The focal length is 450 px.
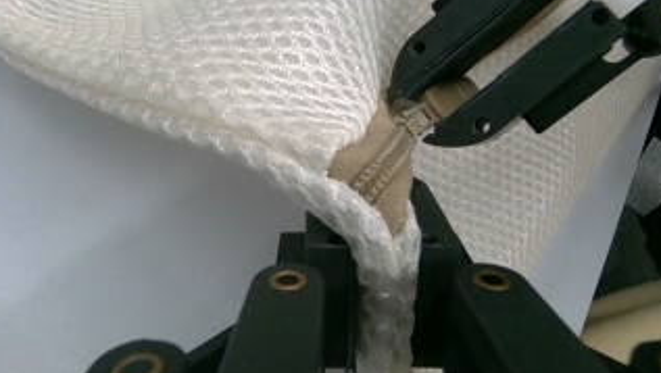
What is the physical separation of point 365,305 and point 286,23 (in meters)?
0.06

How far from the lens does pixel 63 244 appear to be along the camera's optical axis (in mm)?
103

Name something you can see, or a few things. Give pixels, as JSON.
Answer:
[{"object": "beige zipper", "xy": [386, 165]}]

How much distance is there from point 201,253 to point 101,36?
56 mm

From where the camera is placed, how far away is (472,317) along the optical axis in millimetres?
61

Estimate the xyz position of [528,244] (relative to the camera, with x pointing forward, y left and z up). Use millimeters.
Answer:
(149, -64, -19)

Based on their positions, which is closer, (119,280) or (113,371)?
(113,371)

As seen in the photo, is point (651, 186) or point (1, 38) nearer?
point (1, 38)

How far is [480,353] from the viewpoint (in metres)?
0.06

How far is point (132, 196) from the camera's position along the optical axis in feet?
0.38

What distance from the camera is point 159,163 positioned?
122 millimetres

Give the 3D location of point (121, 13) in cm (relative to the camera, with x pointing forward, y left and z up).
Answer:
(10.9, 5.2, 4.3)

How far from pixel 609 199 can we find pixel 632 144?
44mm

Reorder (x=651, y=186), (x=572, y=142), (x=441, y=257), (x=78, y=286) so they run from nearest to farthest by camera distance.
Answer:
(x=441, y=257)
(x=78, y=286)
(x=572, y=142)
(x=651, y=186)

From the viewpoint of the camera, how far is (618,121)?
8.25 inches

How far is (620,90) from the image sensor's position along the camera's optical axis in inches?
8.25

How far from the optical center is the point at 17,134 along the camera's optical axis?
11.1 cm

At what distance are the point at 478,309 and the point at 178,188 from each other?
3.42 inches
